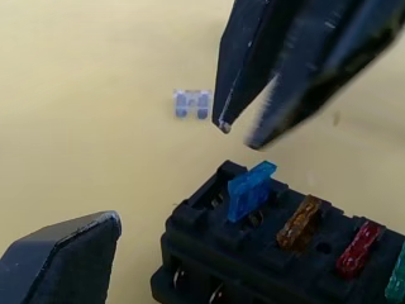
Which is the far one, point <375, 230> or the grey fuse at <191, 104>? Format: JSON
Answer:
{"value": "grey fuse at <191, 104>"}
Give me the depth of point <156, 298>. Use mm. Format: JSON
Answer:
{"value_mm": 161}
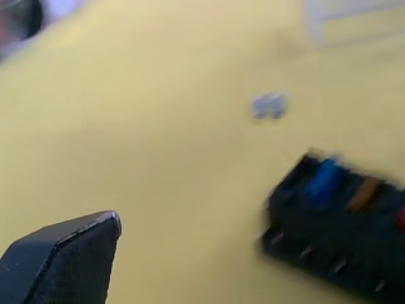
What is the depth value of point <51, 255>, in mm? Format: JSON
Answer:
{"value_mm": 73}
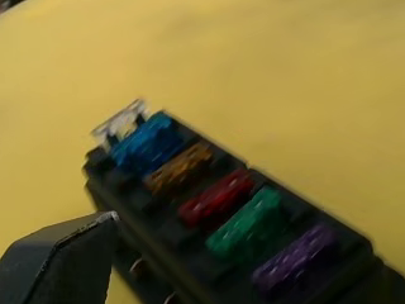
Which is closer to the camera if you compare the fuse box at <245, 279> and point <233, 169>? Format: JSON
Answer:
{"value": "fuse box at <245, 279>"}
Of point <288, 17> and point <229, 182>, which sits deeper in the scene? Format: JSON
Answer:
{"value": "point <288, 17>"}
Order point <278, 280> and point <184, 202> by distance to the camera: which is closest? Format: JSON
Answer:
{"value": "point <278, 280>"}
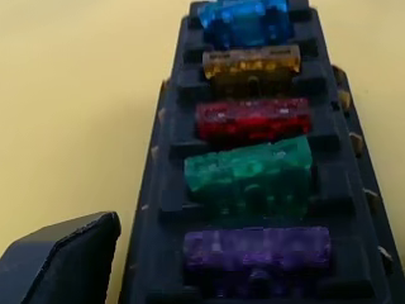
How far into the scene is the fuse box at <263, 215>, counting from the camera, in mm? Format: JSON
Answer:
{"value_mm": 88}
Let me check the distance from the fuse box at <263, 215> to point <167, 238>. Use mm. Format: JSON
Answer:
{"value_mm": 18}
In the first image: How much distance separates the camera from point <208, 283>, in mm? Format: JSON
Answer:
{"value_mm": 149}
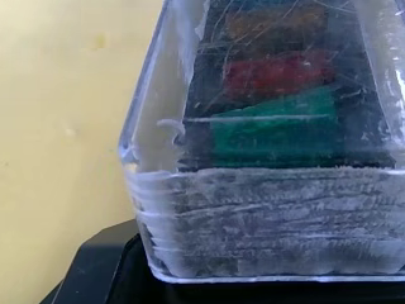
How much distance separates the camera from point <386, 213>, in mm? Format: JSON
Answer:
{"value_mm": 58}
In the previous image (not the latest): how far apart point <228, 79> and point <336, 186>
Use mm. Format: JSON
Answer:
{"value_mm": 41}
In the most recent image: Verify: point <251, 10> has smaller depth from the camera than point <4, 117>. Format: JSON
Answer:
{"value": true}
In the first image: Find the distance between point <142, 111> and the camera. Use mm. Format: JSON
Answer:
{"value_mm": 246}
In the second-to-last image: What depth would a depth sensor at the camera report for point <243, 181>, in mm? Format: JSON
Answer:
{"value_mm": 87}
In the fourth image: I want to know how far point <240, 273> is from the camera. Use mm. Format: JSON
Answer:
{"value_mm": 74}
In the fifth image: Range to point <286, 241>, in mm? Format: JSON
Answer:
{"value_mm": 61}
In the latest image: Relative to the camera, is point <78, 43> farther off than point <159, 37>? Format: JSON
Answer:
{"value": true}
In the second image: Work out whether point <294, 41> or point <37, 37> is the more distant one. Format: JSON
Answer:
{"value": "point <37, 37>"}
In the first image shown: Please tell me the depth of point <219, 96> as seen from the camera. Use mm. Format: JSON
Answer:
{"value_mm": 125}
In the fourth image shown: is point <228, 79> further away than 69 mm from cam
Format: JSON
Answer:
{"value": true}
